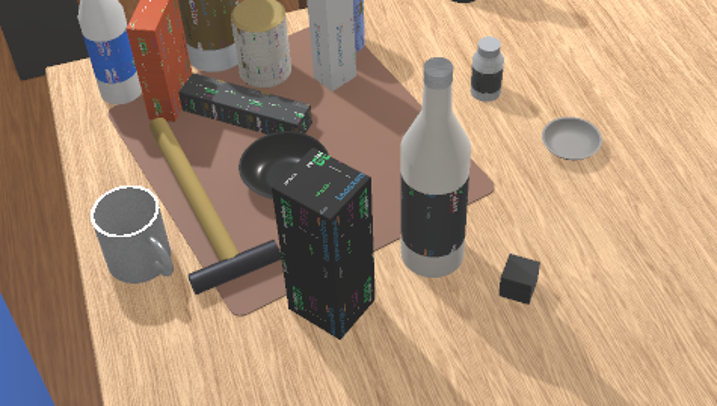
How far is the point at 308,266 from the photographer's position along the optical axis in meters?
1.124

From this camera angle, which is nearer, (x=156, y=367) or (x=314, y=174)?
(x=314, y=174)

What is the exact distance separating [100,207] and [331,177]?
0.325 metres

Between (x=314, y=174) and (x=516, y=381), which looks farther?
(x=516, y=381)

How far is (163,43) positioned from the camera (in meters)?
1.349

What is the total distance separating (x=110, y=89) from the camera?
143.9cm

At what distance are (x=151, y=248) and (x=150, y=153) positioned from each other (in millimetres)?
211

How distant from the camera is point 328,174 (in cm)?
107.1

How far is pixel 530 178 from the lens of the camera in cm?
134.8

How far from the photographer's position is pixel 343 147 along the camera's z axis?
4.567 feet

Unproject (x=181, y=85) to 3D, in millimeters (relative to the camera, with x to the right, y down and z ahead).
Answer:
(-244, -163, 1443)

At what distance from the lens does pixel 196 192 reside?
51.74 inches

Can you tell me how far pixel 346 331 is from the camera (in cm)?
119.7

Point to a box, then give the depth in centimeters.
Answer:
(326, 240), 106.4 centimeters

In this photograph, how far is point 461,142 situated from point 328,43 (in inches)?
13.99

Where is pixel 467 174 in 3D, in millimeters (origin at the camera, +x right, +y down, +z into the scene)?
(118, -31, 1142)

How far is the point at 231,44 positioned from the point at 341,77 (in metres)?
0.164

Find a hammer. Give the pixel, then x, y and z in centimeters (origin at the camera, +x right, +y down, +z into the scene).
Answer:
(210, 221), at (-18.1, 2.2, 128.3)
